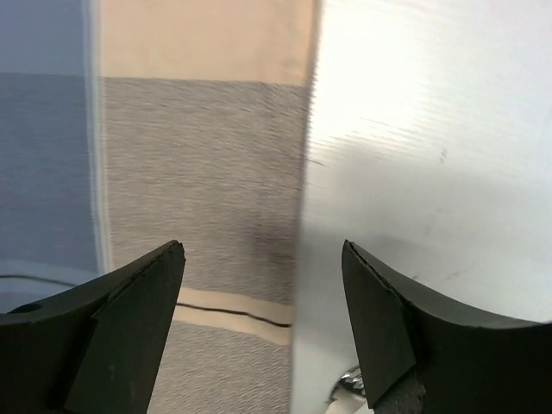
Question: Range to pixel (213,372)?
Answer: 10.1 inches

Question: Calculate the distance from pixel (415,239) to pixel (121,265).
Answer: 8.3 inches

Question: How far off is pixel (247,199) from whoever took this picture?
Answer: 8.8 inches

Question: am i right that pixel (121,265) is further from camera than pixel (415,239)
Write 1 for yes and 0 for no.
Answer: 1

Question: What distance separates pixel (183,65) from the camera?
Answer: 8.5 inches

